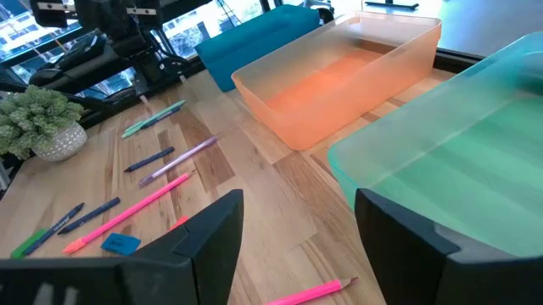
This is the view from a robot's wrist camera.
[request] Does the blue pen at (55, 228) fall inside the right half of the frame?
[reply] no
[request] The blue eraser at (121, 244) would vanish from the frame earliest under a pan in which direction, right or left?
[reply] right
[request] Quick one, camera's view: which side of the blue eraser at (121, 244) is closer to the gripper, left or right?
[reply] right
